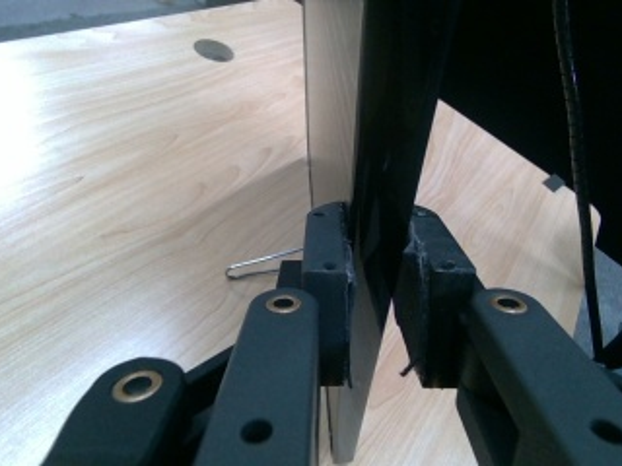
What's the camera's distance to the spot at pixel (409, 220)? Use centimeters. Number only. 8.6
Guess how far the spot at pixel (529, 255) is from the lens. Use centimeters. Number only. 46.5
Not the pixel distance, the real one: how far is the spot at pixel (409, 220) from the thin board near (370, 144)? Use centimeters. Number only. 1.9
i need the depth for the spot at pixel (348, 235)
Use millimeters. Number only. 95
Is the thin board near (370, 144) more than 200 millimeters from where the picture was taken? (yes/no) No.
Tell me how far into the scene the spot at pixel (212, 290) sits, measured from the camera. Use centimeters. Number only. 31.2
